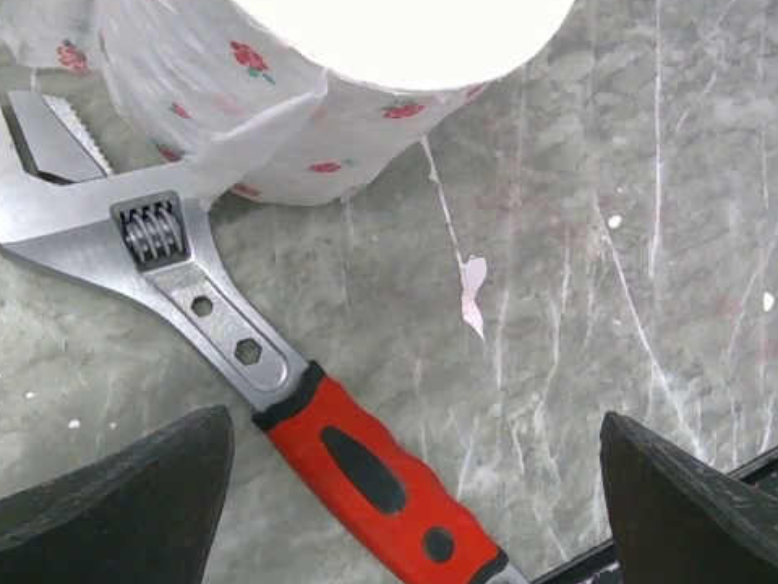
<question>Tell me whether the wrench at (112, 232) is left or right of the end effector.
Options: left | right</question>
<answer>left</answer>
